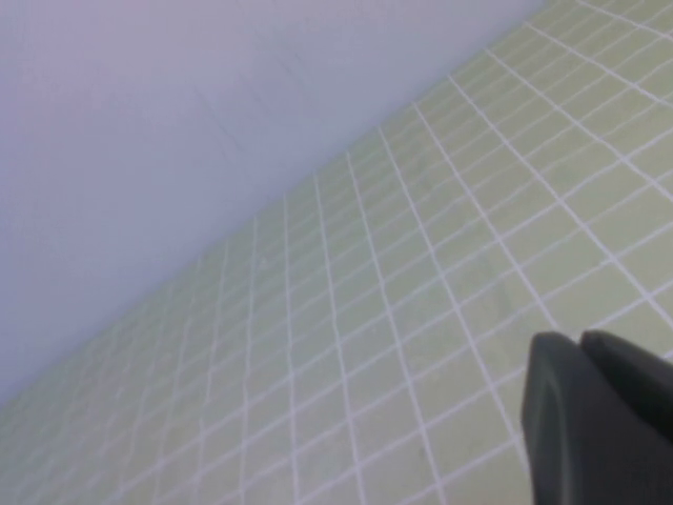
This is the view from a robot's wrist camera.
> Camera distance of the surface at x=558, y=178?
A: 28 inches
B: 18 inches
B
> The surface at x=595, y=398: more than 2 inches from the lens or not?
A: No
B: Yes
B
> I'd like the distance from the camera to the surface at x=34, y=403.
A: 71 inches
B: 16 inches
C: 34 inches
C
